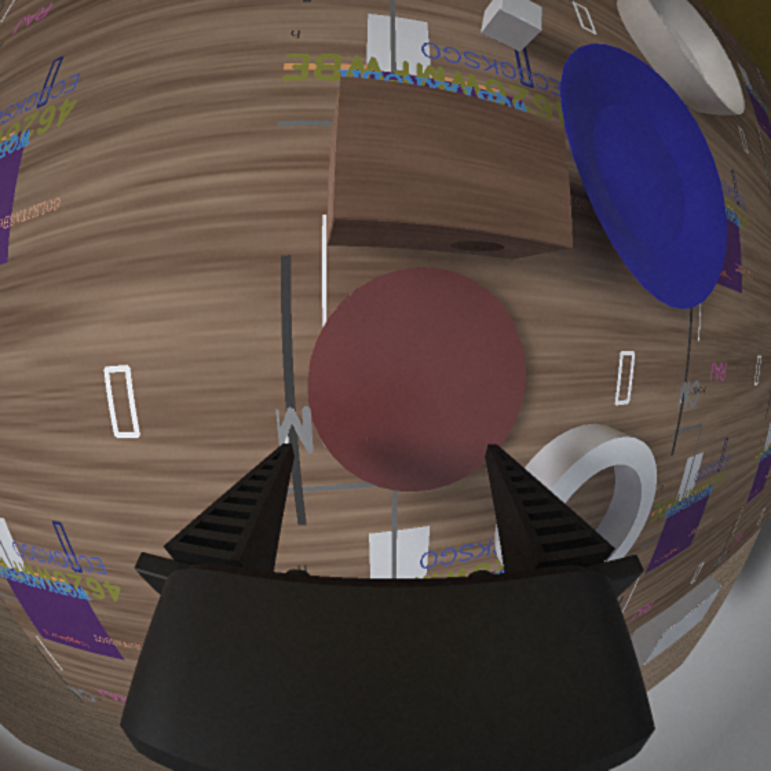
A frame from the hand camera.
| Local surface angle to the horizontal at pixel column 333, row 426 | 0° |
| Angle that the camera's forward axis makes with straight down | 17° |
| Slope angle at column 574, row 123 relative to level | 29° |
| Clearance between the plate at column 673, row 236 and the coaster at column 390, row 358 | 2.4 inches |
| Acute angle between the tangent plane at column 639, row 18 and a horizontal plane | 74° |
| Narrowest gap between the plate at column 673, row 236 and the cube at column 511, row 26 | 0.8 inches |
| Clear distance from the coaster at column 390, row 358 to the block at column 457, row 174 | 0.3 inches |
